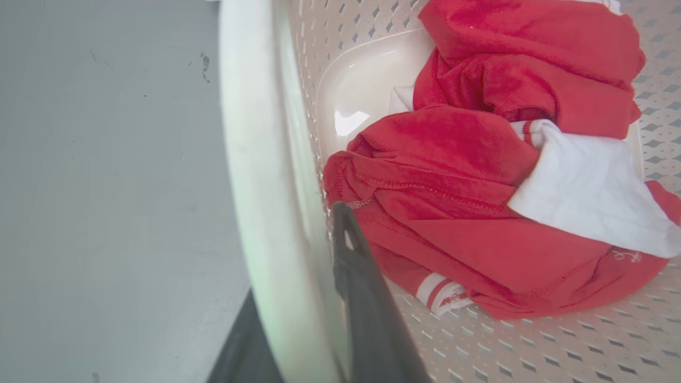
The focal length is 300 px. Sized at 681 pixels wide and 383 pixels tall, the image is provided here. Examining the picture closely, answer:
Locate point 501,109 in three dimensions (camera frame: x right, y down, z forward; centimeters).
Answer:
(10.8, -5.5, 20.3)

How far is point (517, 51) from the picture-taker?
20.8cm

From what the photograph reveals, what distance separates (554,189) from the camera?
0.195 metres

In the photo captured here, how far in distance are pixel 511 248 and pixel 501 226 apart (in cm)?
1.9

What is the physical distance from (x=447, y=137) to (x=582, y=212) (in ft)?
0.349

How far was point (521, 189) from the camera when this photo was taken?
196 millimetres

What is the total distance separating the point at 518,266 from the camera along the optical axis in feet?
0.667

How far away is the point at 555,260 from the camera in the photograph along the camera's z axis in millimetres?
201

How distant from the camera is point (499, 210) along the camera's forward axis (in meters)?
0.197

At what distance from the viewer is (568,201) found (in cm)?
20.1

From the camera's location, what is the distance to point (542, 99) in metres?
0.196

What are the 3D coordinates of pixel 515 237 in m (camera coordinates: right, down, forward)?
(0.116, 0.030, 0.201)

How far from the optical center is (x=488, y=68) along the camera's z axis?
208 millimetres

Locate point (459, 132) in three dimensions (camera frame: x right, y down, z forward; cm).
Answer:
(7.5, -3.7, 19.1)
